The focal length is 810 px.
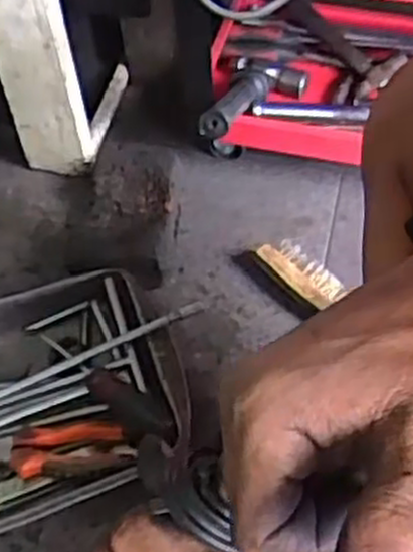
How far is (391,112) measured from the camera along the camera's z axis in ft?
1.875

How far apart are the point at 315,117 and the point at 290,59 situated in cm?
12.8

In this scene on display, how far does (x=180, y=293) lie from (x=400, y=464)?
0.696m

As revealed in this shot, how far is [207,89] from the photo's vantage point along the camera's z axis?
3.695 ft

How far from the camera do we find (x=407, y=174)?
55.6 cm

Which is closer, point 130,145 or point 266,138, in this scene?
point 266,138

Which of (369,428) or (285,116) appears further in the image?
(285,116)

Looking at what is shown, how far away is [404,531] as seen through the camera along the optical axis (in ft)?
0.737

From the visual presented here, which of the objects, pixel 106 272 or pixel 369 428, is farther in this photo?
pixel 106 272

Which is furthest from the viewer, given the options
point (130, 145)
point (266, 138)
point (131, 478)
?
point (130, 145)

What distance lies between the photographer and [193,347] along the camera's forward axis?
0.884 meters

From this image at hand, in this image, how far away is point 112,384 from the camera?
2.645ft

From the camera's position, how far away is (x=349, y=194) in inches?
39.48

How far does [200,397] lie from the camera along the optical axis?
33.19 inches

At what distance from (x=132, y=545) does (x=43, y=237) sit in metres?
0.687

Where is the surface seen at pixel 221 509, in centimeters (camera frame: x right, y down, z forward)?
(0.6, 9.3, 32.7)

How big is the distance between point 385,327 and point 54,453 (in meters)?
0.571

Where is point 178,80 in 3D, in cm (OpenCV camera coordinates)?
(-3.9, -27.3, 112.0)

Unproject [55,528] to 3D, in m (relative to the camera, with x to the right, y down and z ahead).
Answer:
(-0.140, 0.235, 0.772)

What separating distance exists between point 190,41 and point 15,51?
0.918 ft

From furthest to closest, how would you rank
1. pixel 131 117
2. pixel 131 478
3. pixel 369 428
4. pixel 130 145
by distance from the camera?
pixel 131 117 → pixel 130 145 → pixel 131 478 → pixel 369 428

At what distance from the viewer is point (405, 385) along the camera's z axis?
255mm

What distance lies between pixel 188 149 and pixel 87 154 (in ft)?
0.430
